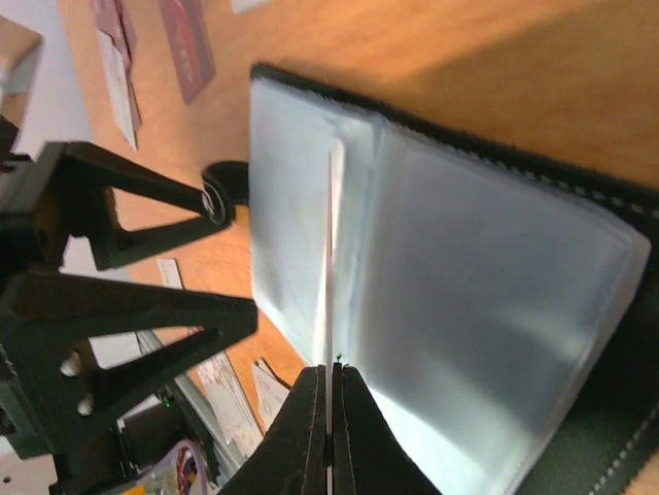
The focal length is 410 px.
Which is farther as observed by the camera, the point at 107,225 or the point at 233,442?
the point at 233,442

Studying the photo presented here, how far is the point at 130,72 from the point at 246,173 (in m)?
0.236

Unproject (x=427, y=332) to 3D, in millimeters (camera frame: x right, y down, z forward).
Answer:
(25, 22, 102)

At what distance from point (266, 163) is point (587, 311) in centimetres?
10.6

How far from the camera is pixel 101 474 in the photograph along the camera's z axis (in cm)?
40.7

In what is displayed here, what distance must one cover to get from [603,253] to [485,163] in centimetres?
2.8

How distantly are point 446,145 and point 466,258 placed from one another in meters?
0.025

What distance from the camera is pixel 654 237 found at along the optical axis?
6.4 cm

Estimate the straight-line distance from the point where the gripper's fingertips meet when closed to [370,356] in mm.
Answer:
33

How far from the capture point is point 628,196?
0.065 meters

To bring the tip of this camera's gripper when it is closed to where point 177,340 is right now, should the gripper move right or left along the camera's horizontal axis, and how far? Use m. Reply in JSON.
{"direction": "left", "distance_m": 0.058}

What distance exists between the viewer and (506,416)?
0.086m

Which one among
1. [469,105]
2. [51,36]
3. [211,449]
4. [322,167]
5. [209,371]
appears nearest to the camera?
[469,105]

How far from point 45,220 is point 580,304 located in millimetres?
170

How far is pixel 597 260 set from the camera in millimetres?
64

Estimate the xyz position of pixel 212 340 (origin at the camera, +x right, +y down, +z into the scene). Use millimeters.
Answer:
(-43, 36, 153)

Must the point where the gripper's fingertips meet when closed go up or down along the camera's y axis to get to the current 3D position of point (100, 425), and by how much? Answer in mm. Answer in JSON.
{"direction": "down", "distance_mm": 30}

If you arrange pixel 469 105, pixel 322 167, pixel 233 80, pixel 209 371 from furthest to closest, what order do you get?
pixel 209 371 > pixel 233 80 > pixel 322 167 > pixel 469 105

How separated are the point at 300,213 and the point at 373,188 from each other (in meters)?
0.032

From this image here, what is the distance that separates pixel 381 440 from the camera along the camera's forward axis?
0.198 feet

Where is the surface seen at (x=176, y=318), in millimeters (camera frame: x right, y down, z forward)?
(-51, 25, 136)

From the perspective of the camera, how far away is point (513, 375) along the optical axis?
0.083 meters

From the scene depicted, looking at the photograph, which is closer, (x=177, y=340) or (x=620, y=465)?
(x=620, y=465)

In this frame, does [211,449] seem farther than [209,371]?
Yes

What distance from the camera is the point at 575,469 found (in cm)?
8.4

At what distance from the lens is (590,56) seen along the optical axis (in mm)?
68

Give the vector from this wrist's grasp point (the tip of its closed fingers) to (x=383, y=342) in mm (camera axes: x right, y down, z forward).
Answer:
(16, -5, 23)
